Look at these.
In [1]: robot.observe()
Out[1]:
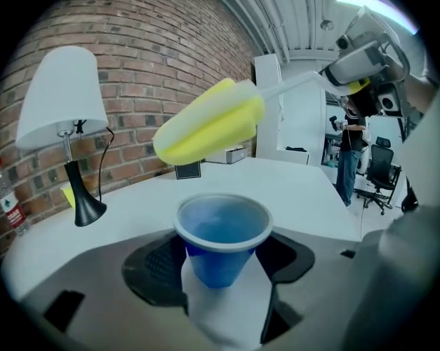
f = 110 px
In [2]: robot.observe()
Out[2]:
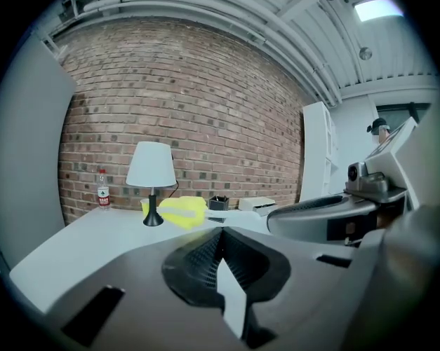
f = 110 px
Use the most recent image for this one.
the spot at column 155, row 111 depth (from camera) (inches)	19.8
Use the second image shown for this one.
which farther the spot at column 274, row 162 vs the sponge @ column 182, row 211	spot at column 274, row 162
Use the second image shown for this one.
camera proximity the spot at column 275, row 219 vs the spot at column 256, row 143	spot at column 275, row 219
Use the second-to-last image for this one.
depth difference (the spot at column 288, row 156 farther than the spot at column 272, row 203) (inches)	32.6
